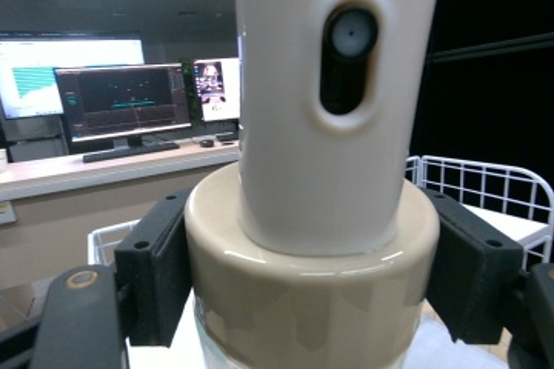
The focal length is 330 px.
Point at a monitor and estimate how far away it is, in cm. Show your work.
Position in the image: (125, 102)
Opposite edges: (65, 109), (186, 104)
Size in the image = sqrt((186 - 65)^2 + (109 - 104)^2) = 121 px
Actual size ≈ 55.8 cm
Depth = focal length * actual size / size in the image = 330 * 55.8 / 121 = 152.2 cm
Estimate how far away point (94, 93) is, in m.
1.542
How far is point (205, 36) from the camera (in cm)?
423.7
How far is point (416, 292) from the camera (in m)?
0.070
